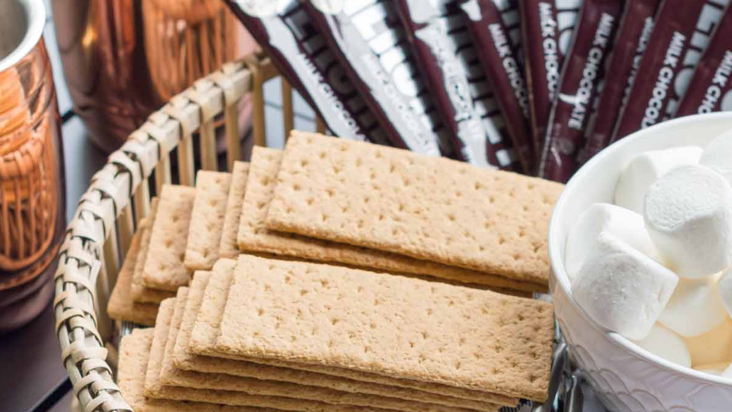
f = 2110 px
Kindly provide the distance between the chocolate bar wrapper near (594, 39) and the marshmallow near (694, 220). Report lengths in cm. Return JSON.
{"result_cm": 17.9}
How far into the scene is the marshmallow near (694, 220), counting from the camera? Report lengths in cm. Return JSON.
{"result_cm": 66.7}
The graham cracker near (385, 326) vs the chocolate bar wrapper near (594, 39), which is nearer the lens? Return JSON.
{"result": "graham cracker"}
